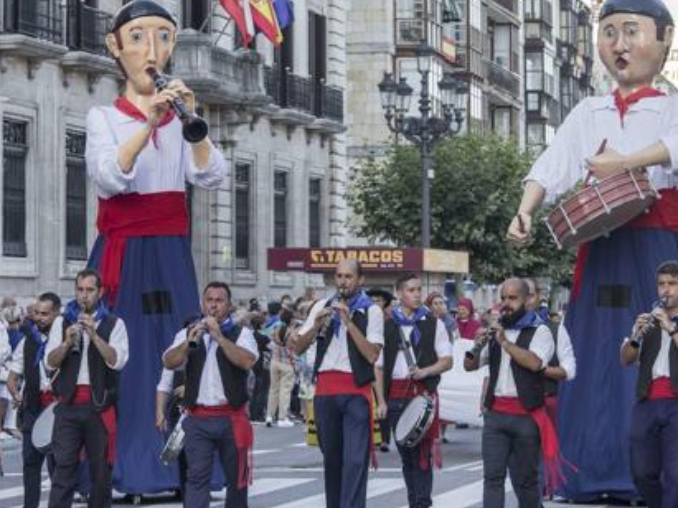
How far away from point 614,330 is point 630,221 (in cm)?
82

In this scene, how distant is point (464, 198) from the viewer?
46.5m

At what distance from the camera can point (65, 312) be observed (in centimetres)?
1353

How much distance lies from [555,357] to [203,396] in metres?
2.28

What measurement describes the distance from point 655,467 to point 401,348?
264 centimetres

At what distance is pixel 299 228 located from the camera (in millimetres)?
42460

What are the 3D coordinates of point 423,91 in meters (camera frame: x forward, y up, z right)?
(34.37, 2.74, 1.42)

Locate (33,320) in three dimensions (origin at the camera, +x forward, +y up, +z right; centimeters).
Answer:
(1508, -49, -225)

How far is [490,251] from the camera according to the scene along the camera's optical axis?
4691 cm

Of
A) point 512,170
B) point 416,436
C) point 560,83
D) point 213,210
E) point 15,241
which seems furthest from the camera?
point 560,83

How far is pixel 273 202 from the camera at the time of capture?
41.1 m

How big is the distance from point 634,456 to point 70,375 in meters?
3.70

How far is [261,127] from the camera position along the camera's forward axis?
40307 millimetres

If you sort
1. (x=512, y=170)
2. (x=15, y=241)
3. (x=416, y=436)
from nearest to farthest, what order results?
(x=416, y=436)
(x=15, y=241)
(x=512, y=170)

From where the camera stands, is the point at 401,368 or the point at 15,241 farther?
the point at 15,241

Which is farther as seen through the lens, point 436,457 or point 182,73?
point 182,73

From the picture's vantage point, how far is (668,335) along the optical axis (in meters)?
12.4

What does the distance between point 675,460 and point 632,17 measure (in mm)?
4260

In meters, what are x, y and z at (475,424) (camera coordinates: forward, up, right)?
(23.59, -1.98, 1.58)

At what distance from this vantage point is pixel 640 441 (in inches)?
486

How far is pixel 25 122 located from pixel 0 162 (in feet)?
3.65

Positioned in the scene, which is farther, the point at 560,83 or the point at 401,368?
the point at 560,83

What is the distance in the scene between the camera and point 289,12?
3510 cm
